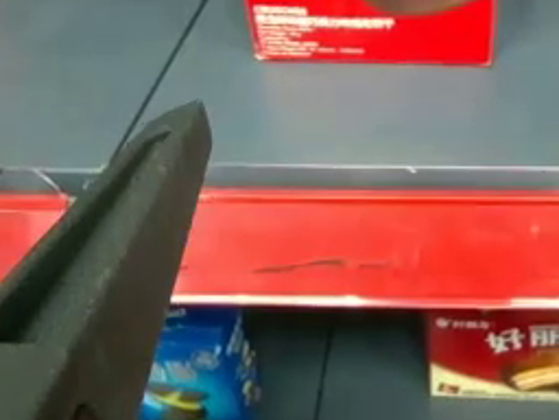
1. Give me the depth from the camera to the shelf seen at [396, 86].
269 millimeters
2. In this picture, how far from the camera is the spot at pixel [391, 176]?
237 millimeters
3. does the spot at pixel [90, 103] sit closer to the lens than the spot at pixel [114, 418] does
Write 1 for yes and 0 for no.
0
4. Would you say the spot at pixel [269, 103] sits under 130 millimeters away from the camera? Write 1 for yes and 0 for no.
0
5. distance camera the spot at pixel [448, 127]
248 millimeters
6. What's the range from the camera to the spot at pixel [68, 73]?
310 millimeters
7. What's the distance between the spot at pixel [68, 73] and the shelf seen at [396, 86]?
133 millimeters
